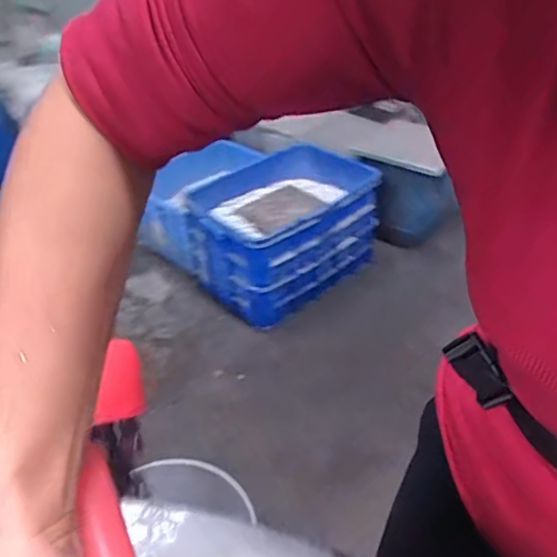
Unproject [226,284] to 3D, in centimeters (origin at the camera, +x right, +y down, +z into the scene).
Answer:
(-18.0, 2.1, 180.7)

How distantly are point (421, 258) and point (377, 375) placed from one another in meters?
0.608

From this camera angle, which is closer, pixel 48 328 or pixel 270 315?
pixel 48 328

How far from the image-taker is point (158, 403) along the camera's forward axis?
1.479m

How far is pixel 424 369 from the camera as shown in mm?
1578

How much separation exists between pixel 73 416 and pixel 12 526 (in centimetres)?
4.7

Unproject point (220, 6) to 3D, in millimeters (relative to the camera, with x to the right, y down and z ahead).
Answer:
(-22, -103, 197)

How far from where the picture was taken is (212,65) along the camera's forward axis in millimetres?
211

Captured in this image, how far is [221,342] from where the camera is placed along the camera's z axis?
1715 mm

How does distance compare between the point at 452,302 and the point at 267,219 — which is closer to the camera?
the point at 452,302

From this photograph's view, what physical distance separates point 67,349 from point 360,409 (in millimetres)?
1446

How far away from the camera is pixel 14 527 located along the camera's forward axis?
0.199m

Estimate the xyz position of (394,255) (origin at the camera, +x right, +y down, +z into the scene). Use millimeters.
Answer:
(461, -91, 2064)

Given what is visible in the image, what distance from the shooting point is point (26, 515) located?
20.3 centimetres

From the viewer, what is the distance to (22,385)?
21.6 cm

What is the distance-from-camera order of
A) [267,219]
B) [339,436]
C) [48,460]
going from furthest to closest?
[267,219], [339,436], [48,460]

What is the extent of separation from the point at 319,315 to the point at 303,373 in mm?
257

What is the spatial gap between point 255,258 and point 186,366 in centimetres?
39.8

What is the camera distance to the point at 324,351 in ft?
5.928

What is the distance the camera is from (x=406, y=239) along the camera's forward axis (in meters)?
2.099

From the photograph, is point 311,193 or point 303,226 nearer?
point 303,226

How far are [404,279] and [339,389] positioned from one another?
21.50 inches

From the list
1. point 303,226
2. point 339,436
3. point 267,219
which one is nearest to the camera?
point 339,436
